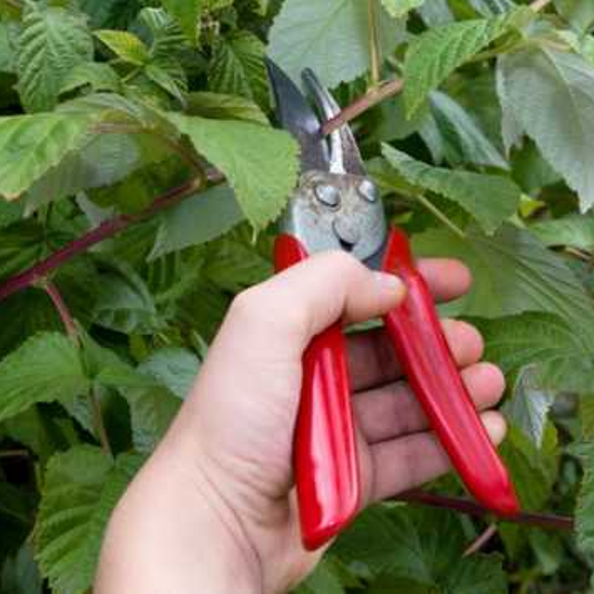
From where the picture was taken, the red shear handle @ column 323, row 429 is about 75.9 cm away.
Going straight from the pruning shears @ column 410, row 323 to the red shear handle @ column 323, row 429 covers 7.3 cm.
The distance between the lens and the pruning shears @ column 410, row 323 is 81.4 cm.
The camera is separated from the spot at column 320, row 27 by 80.1 cm.
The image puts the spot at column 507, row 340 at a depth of 86.4 cm.
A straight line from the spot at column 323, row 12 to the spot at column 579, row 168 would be 12.5 cm long.
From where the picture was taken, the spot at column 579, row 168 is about 80.5 cm away.
